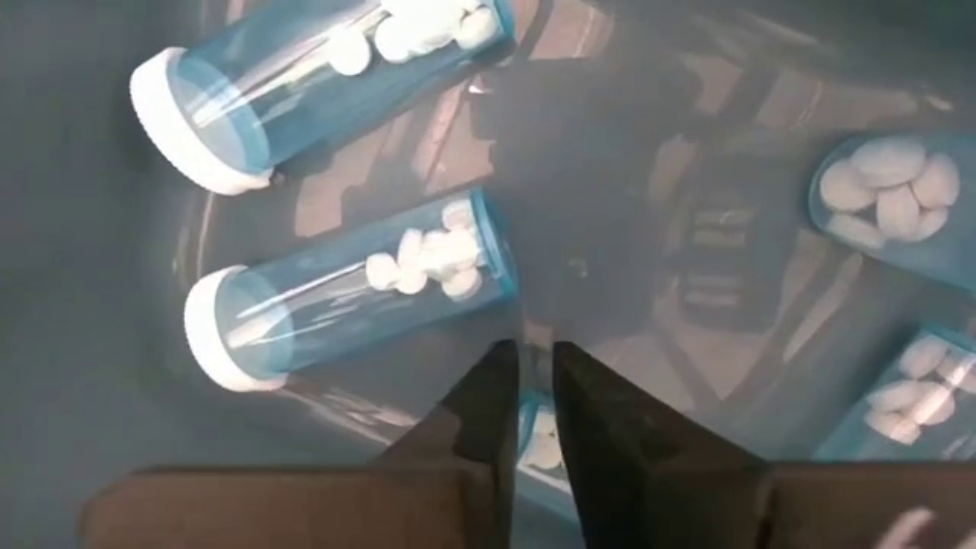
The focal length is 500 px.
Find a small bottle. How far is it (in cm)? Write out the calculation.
Location: (415, 269)
Opposite edges: (330, 240), (365, 347)
Apparent size = √((365 − 330)² + (347 − 240)²) = 113 px
Physical size ≈ 2.3 cm
Distance from the camera = focal length × physical size ÷ apparent size = 500 × 2.3 ÷ 113 = 10.2 cm
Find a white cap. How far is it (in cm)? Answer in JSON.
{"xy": [180, 145], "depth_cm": 8.3}
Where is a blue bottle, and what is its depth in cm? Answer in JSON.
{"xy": [909, 424], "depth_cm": 10.4}
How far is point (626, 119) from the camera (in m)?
0.099
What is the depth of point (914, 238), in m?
0.098
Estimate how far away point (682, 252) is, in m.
0.107
